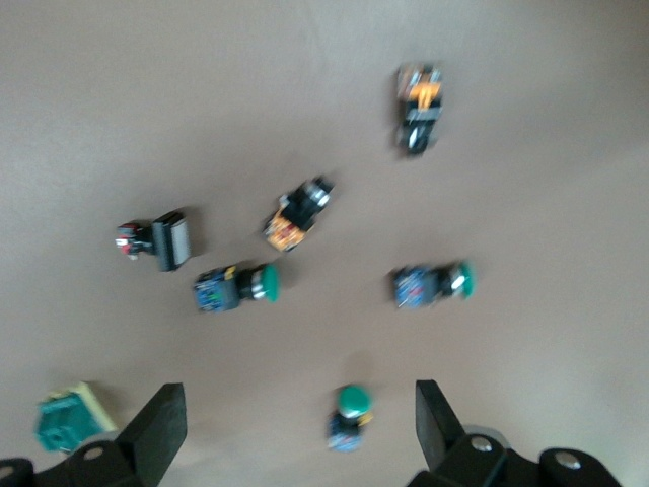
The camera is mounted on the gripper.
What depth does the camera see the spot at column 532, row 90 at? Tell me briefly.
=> Approximately 36 cm.
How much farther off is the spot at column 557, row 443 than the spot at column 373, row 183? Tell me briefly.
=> Close to 15 cm.
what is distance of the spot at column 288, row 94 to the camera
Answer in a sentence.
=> It's about 35 cm away.
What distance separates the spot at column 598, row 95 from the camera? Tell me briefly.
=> Estimated at 36 cm.
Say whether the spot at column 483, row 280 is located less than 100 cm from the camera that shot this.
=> Yes.
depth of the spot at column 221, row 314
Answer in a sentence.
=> It's 42 cm away.
